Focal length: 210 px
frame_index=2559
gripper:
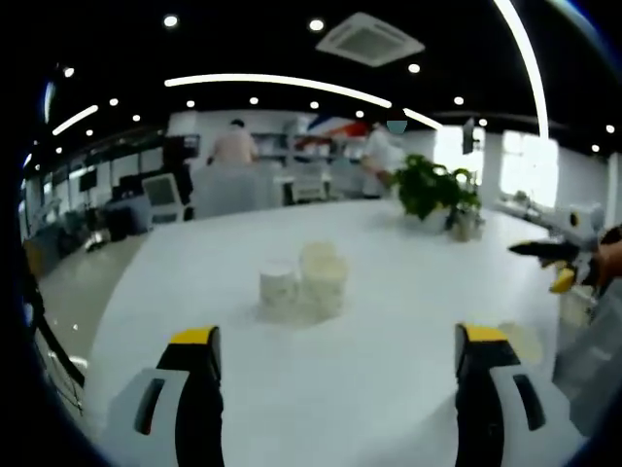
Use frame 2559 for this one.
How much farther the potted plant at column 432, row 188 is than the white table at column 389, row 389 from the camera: 462 mm.
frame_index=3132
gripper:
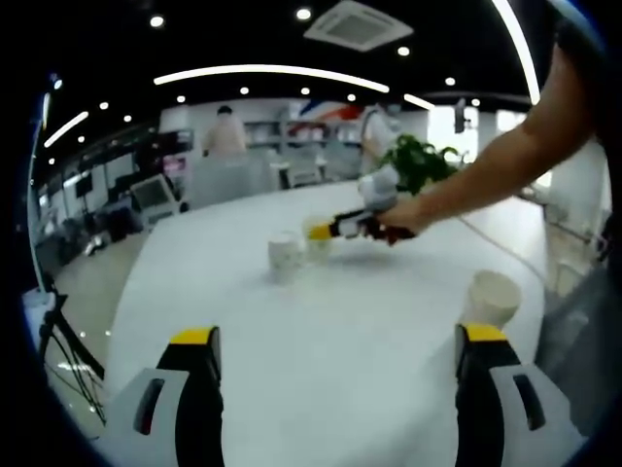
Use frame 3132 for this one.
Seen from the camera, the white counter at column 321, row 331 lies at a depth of 268 mm.
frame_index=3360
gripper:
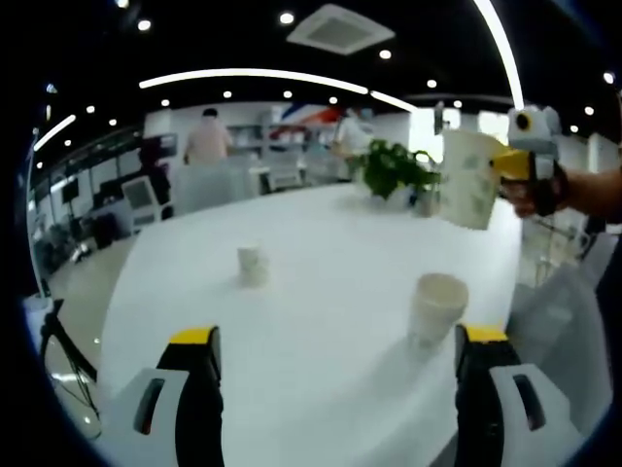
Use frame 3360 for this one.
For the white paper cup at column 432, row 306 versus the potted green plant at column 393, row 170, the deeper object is the potted green plant.
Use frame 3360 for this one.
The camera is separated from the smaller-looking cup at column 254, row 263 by 368 mm.
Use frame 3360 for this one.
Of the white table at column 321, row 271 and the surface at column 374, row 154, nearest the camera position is the white table at column 321, row 271.
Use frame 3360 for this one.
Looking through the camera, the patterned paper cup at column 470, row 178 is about 135 mm away.
